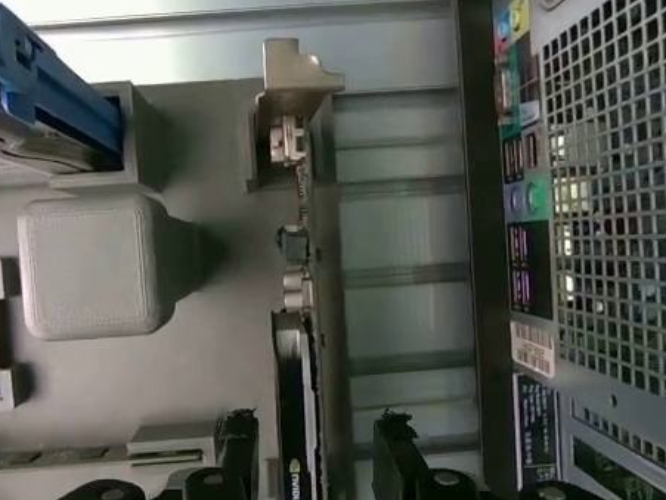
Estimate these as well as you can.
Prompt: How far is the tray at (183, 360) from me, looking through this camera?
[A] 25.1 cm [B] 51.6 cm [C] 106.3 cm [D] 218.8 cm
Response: [A]

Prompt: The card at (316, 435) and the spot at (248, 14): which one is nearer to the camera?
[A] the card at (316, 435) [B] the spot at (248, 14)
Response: [A]

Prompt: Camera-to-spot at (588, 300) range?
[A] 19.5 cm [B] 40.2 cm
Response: [A]

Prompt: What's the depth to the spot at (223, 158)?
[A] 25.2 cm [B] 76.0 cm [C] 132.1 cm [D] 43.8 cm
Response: [A]

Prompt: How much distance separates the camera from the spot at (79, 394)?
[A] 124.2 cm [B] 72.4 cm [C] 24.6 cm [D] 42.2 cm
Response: [C]

